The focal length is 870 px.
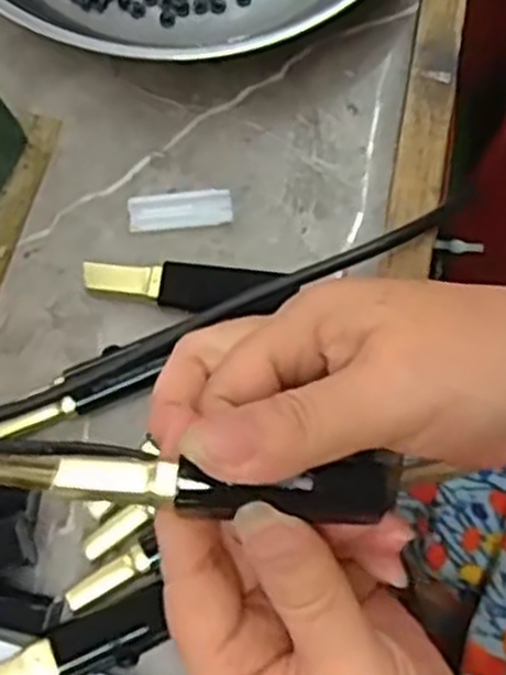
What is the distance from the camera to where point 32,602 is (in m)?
0.308

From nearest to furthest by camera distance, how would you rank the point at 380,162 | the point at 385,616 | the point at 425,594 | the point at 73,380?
the point at 385,616 → the point at 73,380 → the point at 380,162 → the point at 425,594

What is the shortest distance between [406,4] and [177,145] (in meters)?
0.122

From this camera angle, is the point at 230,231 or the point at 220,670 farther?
the point at 230,231

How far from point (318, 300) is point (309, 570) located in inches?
2.80

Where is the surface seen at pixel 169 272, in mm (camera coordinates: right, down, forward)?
(-32, -26, 338)

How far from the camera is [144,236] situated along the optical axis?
35.2cm

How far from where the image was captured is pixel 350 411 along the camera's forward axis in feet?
0.716

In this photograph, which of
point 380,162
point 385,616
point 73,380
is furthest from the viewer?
point 380,162

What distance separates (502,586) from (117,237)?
0.208 meters

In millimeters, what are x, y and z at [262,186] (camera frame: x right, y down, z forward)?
(4, -63, 356)

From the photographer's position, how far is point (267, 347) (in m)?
0.245

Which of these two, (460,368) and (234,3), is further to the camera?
(234,3)

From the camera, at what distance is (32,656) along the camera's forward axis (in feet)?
0.963

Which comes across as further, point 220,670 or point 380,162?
point 380,162

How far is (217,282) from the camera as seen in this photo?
0.335 metres

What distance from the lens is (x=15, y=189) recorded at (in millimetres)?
359

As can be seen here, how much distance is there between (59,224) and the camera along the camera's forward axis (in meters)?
0.354

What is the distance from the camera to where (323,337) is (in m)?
0.241

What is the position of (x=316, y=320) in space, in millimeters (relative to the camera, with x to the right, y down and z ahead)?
(18, -5, 241)

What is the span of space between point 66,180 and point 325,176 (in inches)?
4.23

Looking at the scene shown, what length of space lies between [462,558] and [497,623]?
0.037m

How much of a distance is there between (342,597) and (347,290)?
80 millimetres
